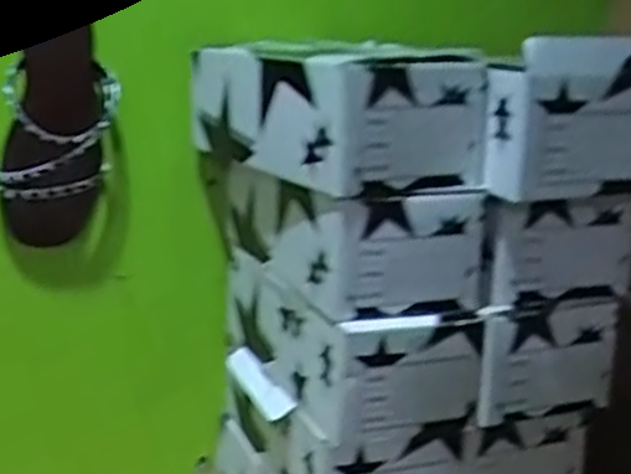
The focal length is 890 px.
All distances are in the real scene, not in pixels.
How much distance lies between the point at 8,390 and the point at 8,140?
0.25 m

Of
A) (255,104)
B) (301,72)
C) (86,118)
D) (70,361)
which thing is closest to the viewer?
(301,72)

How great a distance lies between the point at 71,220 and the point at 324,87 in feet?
1.04

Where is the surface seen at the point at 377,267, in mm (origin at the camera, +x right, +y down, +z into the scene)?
(45, 22, 646)

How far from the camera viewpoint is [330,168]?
0.62 m

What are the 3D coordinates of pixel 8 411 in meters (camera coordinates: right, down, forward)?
(-0.298, 0.169, 0.855)

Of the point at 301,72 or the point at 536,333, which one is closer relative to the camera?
the point at 301,72

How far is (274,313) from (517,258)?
205 millimetres

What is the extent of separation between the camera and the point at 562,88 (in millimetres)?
627

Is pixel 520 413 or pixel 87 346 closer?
pixel 520 413

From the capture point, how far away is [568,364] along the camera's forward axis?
0.72 m

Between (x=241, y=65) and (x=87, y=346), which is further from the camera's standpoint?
(x=87, y=346)

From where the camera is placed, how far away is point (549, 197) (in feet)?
2.20

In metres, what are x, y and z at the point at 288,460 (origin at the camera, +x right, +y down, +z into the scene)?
(-0.023, 0.185, 0.738)

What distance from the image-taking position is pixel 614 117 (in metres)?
0.68

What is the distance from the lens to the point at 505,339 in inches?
27.17

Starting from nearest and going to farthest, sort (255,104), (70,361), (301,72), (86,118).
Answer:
(301,72)
(255,104)
(86,118)
(70,361)

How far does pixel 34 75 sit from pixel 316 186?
0.29 meters

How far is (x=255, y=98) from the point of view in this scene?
2.322ft

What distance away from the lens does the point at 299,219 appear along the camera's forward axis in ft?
2.31

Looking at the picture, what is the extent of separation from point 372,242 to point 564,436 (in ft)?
0.82

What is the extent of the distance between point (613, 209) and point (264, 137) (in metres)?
0.28

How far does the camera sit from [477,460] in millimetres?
715
